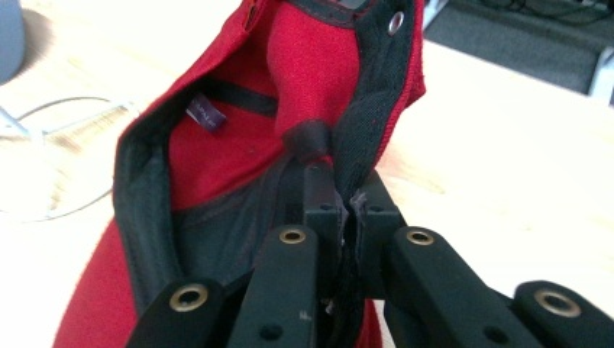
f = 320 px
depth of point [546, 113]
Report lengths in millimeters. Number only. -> 309
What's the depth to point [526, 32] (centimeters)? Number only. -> 142
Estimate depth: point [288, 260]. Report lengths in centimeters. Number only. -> 7
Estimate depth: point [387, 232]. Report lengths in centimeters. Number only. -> 8
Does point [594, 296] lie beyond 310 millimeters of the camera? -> No.
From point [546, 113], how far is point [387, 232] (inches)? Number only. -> 13
